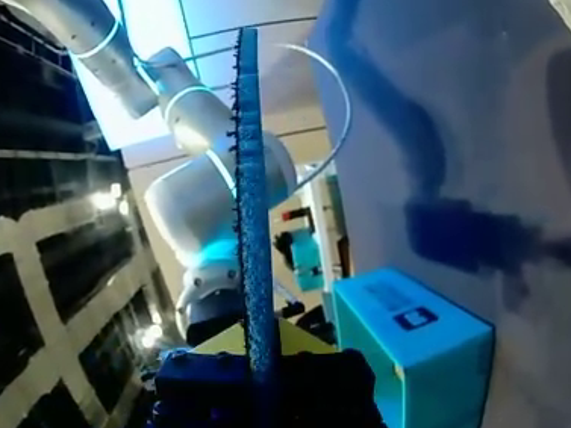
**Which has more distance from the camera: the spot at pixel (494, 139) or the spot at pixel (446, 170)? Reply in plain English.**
Checking the spot at pixel (446, 170) against the spot at pixel (494, 139), the farther from the camera turns out to be the spot at pixel (446, 170).

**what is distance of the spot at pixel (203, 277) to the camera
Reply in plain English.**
By my estimate, the spot at pixel (203, 277) is 1 ft from the camera.

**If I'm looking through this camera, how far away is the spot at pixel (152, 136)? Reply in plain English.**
The distance between the lens and the spot at pixel (152, 136) is 6 ft.

